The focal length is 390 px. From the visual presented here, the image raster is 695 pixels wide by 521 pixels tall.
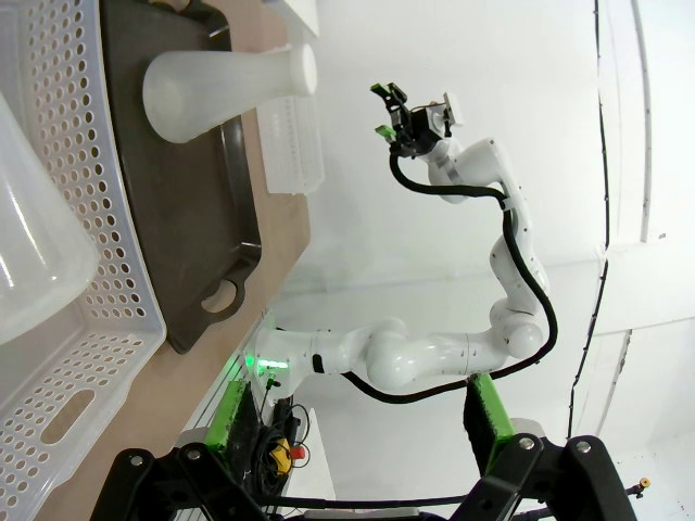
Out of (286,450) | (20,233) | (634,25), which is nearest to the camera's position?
(20,233)

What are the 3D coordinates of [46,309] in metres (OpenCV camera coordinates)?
(-0.145, 0.021, 0.150)

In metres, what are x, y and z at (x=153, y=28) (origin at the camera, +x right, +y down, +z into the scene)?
(-0.216, -0.265, 0.346)

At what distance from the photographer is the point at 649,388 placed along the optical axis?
5.724 feet

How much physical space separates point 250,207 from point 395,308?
1388 mm

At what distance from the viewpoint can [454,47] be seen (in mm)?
1392

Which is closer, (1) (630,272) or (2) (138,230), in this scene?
(2) (138,230)

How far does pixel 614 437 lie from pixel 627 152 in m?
1.731

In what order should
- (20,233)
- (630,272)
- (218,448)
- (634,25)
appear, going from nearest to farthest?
(218,448) < (20,233) < (634,25) < (630,272)

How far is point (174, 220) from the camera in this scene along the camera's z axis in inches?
16.08

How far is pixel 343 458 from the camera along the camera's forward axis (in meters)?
2.140

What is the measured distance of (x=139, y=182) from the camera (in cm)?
34.3

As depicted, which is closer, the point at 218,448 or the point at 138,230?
the point at 218,448

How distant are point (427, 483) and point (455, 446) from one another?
0.379m

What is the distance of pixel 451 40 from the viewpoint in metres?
1.386

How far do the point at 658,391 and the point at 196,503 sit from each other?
2.632 meters

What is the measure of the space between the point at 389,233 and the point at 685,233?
150.5 centimetres

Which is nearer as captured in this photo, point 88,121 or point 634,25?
point 88,121

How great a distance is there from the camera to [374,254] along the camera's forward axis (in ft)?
5.925

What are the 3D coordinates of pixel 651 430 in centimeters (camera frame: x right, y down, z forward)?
(201.4, 109.0, 188.2)

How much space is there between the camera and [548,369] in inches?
70.38

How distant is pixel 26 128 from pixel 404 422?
2.069 m

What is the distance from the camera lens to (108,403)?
0.200 m
